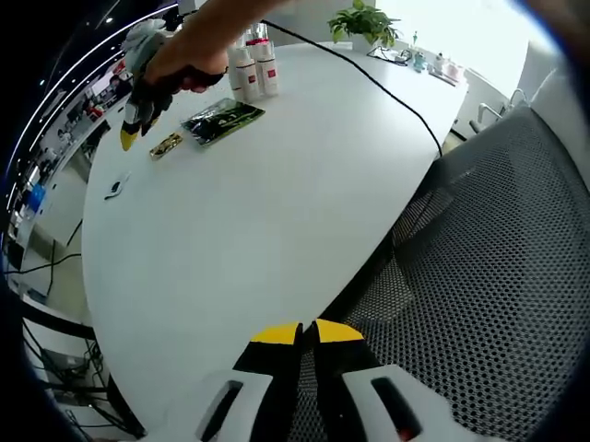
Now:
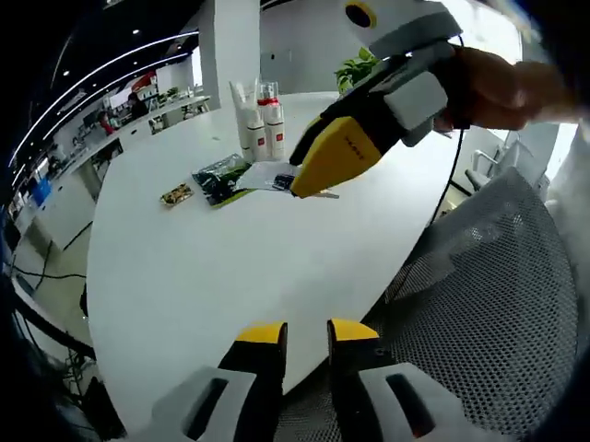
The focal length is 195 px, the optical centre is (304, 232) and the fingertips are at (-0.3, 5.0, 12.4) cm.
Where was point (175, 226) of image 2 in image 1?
[166, 174]
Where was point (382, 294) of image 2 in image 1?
[387, 233]
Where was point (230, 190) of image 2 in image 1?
[222, 127]
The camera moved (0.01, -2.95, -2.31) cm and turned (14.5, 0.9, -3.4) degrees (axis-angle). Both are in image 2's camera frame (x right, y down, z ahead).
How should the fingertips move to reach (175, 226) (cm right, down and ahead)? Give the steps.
In image 1: (166, 174)
Lens distortion: too large to triangulate
Depth ~ 25.5 cm
Right of the camera ~ -20.0 cm
Down from the camera ~ -0.9 cm
Offset = (right, down, depth) - fingertips = (-20.0, -0.9, 25.5) - (-0.3, 5.0, 12.4) = (-19.7, -5.9, 13.1) cm
Would closing now pinch that exact spot? no
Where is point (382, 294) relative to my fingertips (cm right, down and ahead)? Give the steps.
In image 1: (387, 233)
Lens distortion: too large to triangulate
Depth ~ 19.7 cm
Right of the camera ~ 8.6 cm
Down from the camera ~ 6.8 cm
Offset = (right, down, depth) - fingertips = (8.6, 6.8, 19.7) - (-0.3, 5.0, 12.4) = (8.9, 1.8, 7.3) cm
Would closing now pinch that exact spot? no
